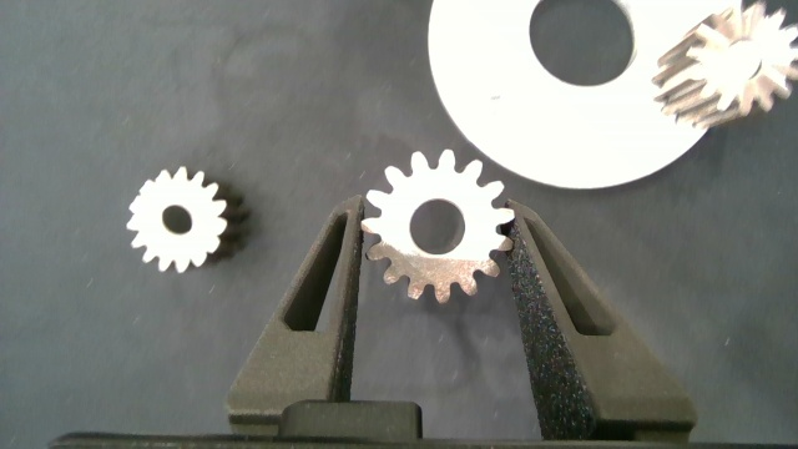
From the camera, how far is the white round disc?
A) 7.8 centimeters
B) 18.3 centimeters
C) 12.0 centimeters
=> B) 18.3 centimeters
